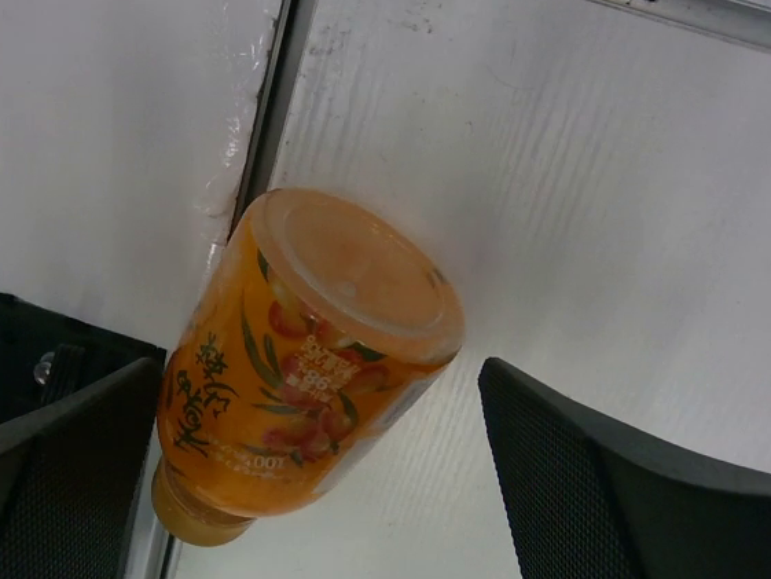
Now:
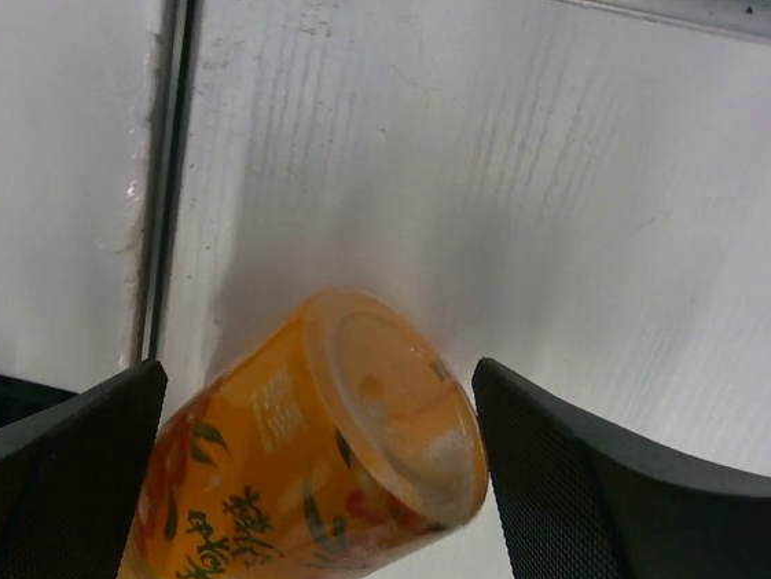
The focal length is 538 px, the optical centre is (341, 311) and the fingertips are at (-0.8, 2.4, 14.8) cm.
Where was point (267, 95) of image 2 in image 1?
[366, 83]
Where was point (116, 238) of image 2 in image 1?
[212, 202]
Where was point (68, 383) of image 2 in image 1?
[150, 336]
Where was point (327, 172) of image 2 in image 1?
[413, 158]
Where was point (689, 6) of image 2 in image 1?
[758, 30]
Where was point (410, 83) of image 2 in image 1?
[500, 82]
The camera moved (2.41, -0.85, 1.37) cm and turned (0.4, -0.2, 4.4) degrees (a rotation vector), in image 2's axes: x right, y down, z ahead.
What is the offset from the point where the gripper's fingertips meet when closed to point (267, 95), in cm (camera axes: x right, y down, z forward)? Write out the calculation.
Match in image 1: (366, 83)
Lens distortion: small
With the camera's turn undone = (366, 83) rotated by (-0.4, 0.2, -4.4) degrees = (350, 86)
Disparity in x = 350 - 267 = 83 px
Pixels from centre = 350 - 341 = 9 px
Depth = (focal length * move right - pixels from centre * move ahead) / disparity = (538 * 2.41 - 9 * 1.37) / 83 = (1296.58 - 12.33) / 83 = 1284.25 / 83 = 15.5 cm
Right of the camera = (x - centre x) * depth / focal length = (267 - 341) * 15.5 / 538 = -2.1 cm
Down from the camera = (y - centre y) * depth / focal length = (95 - 311) * 15.5 / 538 = -6.2 cm
From the fingertips = (right, down, depth) - fingertips = (-2.1, -6.2, 15.5) - (-0.8, 2.4, 14.8) = (-1.3, -8.6, 0.7) cm
Between the fingers? no
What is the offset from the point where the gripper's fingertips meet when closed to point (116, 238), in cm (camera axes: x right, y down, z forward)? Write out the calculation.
Match in image 1: (212, 202)
Lens distortion: small
With the camera's turn undone = (212, 202) rotated by (-0.4, 0.2, -4.4) degrees = (206, 216)
Disparity in x = 206 - 116 = 90 px
Pixels from centre = 206 - 341 = -135 px
Depth = (focal length * move right - pixels from centre * move ahead) / disparity = (538 * 2.41 - (-135) * 1.37) / 90 = (1296.58 - (-184.95)) / 90 = 1481.53 / 90 = 16.5 cm
Right of the camera = (x - centre x) * depth / focal length = (116 - 341) * 16.5 / 538 = -6.9 cm
Down from the camera = (y - centre y) * depth / focal length = (238 - 311) * 16.5 / 538 = -2.2 cm
From the fingertips = (right, down, depth) - fingertips = (-6.9, -2.2, 16.5) - (-0.8, 2.4, 14.8) = (-6.1, -4.6, 1.7) cm
Between the fingers? no
